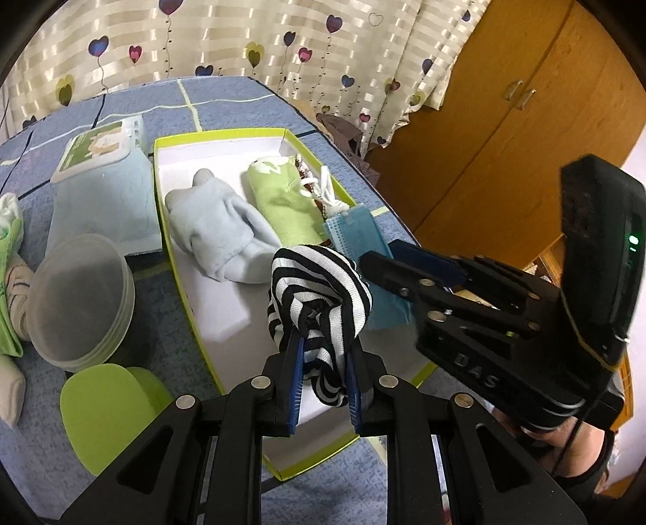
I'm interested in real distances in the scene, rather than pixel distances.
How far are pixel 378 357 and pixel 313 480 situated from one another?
0.098 m

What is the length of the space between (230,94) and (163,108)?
0.132 m

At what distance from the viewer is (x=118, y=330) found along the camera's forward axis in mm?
78

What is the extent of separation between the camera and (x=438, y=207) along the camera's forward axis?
34.38 inches

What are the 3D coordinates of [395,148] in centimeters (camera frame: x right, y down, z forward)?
(30.5, -50.4, 90.2)

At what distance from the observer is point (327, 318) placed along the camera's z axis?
105mm

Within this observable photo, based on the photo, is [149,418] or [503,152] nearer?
[149,418]

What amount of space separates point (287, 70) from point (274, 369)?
2.437ft

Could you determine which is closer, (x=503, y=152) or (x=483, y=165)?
(x=503, y=152)

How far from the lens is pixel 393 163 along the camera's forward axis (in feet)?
3.086

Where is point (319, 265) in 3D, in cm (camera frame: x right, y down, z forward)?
(-0.1, -0.2, 11.6)

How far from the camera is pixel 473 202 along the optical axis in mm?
750

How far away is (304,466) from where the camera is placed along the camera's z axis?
0.095m

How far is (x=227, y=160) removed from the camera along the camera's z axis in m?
0.236

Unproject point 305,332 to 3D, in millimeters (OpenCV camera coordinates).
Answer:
(-7, 27, 107)

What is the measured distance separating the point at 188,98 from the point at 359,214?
0.395 m

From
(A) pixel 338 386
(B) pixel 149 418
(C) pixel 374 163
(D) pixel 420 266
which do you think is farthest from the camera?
(C) pixel 374 163

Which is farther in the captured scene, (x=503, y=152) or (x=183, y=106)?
(x=503, y=152)

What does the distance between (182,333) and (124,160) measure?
11.8 cm

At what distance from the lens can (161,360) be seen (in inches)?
4.78

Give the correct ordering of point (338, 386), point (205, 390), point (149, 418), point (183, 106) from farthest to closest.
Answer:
point (183, 106)
point (205, 390)
point (338, 386)
point (149, 418)

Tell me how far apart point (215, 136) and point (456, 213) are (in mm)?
873

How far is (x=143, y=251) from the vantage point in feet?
0.401
